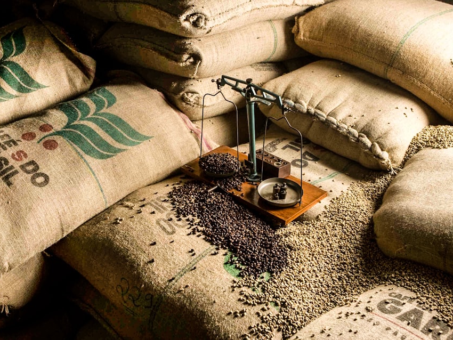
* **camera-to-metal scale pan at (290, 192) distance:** 1.68 metres
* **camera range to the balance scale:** 1.77 metres
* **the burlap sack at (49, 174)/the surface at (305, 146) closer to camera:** The burlap sack at (49, 174)
